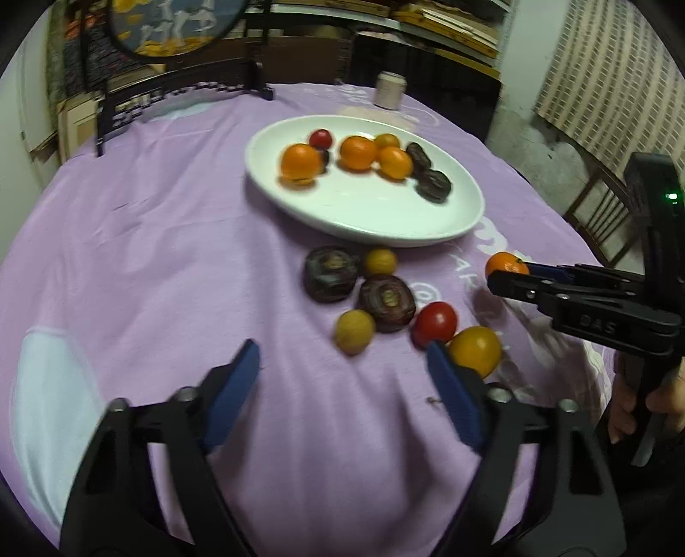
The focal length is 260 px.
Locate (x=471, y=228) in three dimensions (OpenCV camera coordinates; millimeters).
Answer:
(111, -38, 207)

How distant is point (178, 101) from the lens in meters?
0.388

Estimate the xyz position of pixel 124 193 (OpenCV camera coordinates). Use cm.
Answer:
(-24.6, -8.9, 21.1)

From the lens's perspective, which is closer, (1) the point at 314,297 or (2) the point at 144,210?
(1) the point at 314,297

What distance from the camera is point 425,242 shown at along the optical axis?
0.190m

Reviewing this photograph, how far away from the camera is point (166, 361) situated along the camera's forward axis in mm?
125

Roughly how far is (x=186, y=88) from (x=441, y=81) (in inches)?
49.56

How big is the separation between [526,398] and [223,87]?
712 millimetres

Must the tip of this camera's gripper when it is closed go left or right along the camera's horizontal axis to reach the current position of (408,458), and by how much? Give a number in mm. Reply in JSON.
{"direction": "right", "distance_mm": 37}

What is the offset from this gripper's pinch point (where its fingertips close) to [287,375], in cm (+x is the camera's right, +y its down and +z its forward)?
(-3.1, 2.3, 0.8)

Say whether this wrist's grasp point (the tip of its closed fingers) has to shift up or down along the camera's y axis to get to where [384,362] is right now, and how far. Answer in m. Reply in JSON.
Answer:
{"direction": "down", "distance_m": 0.022}

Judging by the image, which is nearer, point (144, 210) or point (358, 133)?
point (144, 210)

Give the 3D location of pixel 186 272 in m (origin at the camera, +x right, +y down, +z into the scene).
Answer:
(-0.113, 0.000, 0.167)

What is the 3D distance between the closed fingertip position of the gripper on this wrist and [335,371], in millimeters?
27

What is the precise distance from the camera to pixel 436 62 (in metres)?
0.968

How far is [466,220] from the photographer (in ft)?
0.753

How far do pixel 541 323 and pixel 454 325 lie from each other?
0.128 metres

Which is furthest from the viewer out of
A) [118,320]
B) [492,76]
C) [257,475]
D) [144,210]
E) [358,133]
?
[492,76]

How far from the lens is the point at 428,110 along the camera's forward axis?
0.584 metres

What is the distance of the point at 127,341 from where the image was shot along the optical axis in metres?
0.123

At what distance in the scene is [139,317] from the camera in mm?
136

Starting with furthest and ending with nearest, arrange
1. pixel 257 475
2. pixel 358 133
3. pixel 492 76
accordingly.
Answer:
pixel 492 76 → pixel 358 133 → pixel 257 475

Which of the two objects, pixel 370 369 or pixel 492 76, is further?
pixel 492 76

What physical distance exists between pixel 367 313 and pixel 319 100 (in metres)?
0.526

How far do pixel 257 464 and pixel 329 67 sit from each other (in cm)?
137.4

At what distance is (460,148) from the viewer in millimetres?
425

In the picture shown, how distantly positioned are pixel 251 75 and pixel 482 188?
544 mm
